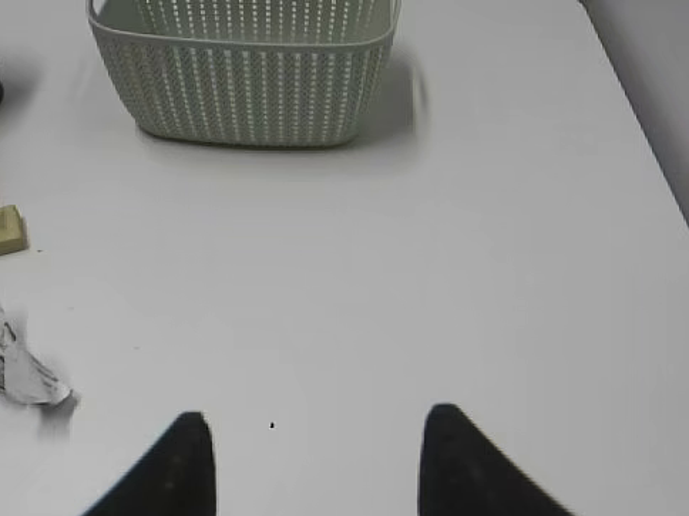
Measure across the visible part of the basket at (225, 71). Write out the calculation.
True span ≈ 18.1 cm
Edge pixels: (110, 73), (380, 73)
Apparent span = 380 − 110 = 270 px
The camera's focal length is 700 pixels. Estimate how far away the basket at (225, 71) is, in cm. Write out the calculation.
Depth = focal length × true span ÷ apparent span = 700 × 18.1 ÷ 270 = 46.9 cm
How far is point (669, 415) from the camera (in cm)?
38.2
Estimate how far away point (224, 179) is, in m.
0.49
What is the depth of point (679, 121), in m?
0.53
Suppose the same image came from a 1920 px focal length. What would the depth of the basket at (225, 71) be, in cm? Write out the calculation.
Depth = focal length × true span ÷ apparent span = 1920 × 18.1 ÷ 270 = 128.7 cm
